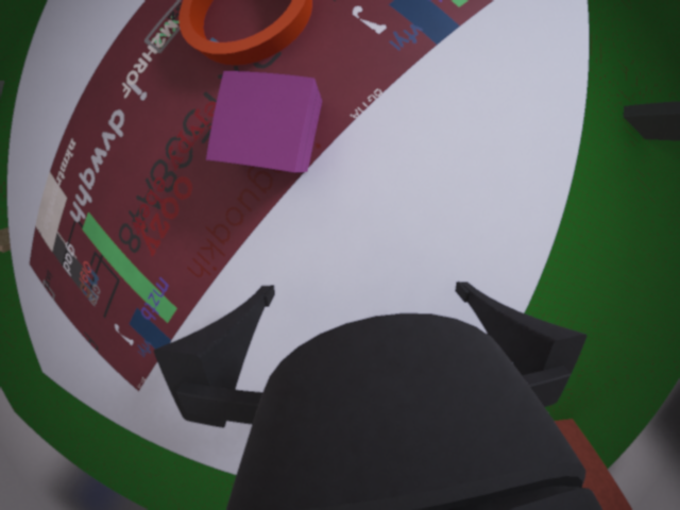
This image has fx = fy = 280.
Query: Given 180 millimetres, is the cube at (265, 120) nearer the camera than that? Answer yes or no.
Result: Yes.
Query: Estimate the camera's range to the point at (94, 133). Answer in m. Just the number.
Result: 0.170
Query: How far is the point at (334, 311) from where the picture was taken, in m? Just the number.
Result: 0.213
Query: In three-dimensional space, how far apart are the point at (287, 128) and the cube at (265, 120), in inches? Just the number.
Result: 0.5
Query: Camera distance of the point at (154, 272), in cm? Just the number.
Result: 20.7
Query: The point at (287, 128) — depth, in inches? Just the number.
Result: 5.1
